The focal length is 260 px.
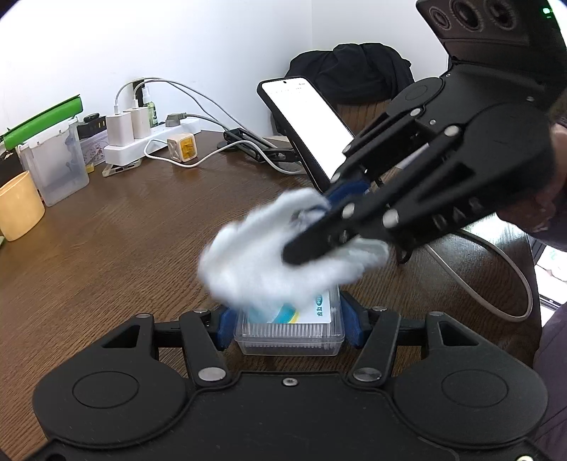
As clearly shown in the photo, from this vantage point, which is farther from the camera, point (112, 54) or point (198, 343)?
point (112, 54)

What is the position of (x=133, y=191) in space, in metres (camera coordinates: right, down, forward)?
(-0.215, -0.055, 0.310)

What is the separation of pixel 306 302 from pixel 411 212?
0.07m

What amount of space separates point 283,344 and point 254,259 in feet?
0.15

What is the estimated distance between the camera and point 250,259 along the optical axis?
0.12 metres

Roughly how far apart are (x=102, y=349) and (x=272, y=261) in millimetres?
85

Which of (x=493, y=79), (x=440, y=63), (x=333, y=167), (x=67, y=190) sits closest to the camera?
(x=493, y=79)

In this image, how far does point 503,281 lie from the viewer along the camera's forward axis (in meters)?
0.17

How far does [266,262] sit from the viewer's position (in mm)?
125

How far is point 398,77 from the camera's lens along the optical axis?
0.80 m

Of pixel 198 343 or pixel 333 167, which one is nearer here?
pixel 198 343

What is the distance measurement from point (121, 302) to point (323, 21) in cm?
129.5

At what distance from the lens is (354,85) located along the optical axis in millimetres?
841

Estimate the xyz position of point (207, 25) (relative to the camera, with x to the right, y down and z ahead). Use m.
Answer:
(-0.248, -0.605, 0.565)

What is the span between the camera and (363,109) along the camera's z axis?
895 mm

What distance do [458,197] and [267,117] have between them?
3.205ft

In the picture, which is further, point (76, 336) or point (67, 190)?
point (67, 190)

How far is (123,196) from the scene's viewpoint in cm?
30.2

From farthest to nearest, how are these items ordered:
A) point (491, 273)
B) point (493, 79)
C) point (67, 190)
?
point (67, 190)
point (491, 273)
point (493, 79)

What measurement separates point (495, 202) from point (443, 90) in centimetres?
8.6

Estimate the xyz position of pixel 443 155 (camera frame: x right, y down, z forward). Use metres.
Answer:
(0.061, -0.031, 0.090)

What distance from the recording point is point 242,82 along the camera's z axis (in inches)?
30.46

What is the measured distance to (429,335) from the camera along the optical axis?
0.07 meters
